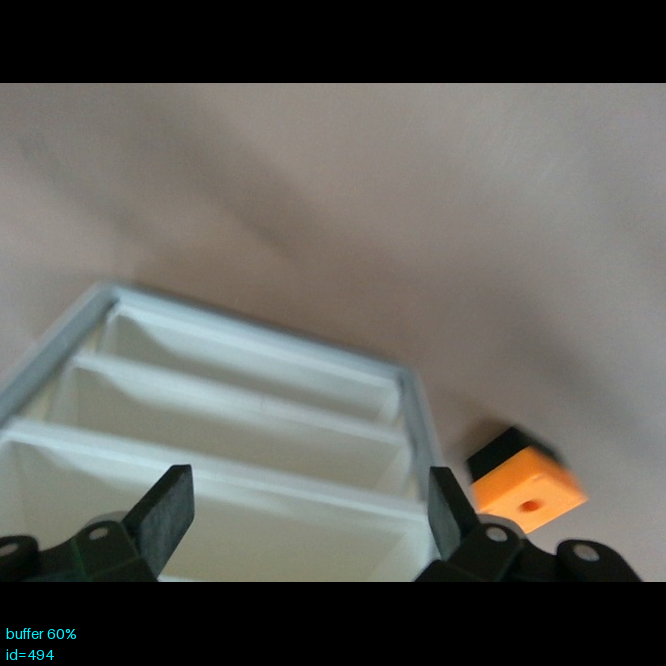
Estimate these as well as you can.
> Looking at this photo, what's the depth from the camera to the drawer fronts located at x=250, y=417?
Roughly 30 cm.
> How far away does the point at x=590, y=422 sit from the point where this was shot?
The camera is 42 cm from the point at x=590, y=422.
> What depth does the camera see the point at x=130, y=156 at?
Depth: 29 cm.
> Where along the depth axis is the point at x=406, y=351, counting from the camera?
Close to 38 cm.
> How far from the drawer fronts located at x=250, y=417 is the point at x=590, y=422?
I'd say 36 cm.
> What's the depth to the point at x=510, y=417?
42 cm from the camera.
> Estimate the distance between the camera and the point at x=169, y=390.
About 29 cm.
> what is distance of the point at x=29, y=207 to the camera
The point at x=29, y=207 sits about 31 cm away.
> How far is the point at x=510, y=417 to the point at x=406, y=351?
Roughly 14 cm in a straight line.
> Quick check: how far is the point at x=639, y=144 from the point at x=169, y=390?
I get 37 cm.
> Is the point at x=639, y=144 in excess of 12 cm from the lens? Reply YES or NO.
YES.
